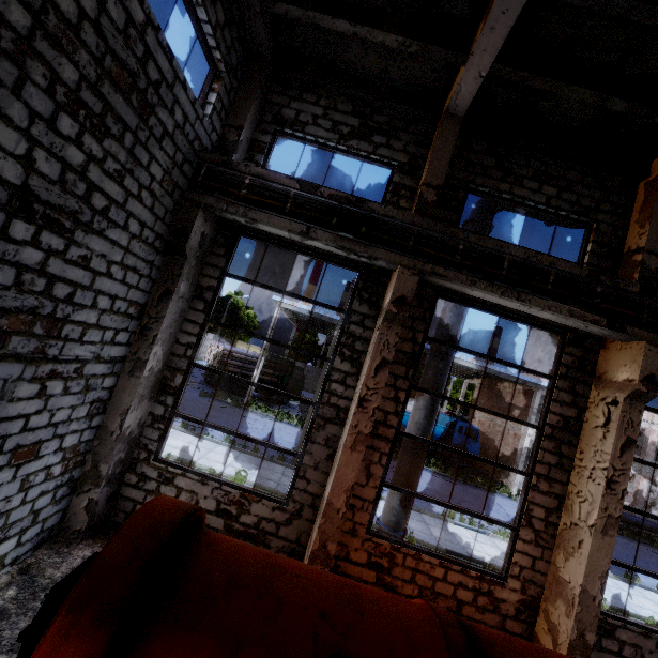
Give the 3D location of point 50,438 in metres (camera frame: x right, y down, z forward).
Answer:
(-4.15, 1.63, 5.09)

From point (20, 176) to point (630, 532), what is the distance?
35.3 meters

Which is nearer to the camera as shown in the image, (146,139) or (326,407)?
(146,139)

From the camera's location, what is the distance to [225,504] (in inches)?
270

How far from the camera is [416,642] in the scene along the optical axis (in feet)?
10.6

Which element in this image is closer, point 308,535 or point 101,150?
point 101,150

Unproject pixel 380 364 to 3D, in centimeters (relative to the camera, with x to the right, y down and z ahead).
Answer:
(95, 66, 635)

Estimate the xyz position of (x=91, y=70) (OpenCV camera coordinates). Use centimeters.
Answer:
(-271, -295, 386)

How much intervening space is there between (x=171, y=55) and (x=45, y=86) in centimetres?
229

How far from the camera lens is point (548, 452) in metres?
6.98

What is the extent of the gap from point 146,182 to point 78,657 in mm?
5581

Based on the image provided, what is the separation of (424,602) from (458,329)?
572 centimetres

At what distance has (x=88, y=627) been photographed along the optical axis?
259 centimetres

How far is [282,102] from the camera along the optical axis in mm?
7739

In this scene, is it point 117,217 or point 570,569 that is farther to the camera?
point 570,569

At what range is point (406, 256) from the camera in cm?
641

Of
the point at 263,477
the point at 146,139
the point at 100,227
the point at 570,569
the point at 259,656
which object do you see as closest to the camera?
the point at 259,656

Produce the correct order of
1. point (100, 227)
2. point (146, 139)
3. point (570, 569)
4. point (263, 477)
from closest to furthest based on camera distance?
1. point (100, 227)
2. point (146, 139)
3. point (570, 569)
4. point (263, 477)

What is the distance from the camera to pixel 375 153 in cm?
762

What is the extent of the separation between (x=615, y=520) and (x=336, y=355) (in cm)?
573

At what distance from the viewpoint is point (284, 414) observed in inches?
947

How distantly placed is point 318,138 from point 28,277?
616 centimetres

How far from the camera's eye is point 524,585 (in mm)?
6722
